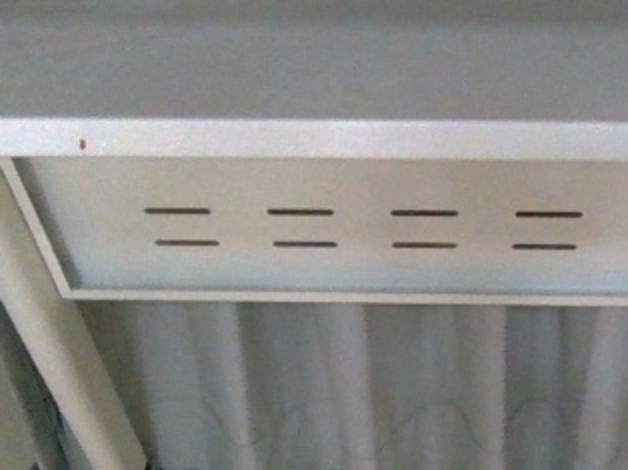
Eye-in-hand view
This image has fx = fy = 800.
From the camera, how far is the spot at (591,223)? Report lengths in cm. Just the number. 54.1
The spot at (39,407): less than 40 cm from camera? No
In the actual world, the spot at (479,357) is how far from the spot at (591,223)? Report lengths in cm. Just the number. 16.5
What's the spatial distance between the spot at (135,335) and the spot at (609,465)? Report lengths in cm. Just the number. 43.8
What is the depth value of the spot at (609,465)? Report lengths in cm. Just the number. 67.0
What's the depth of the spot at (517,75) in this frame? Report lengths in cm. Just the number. 40.5
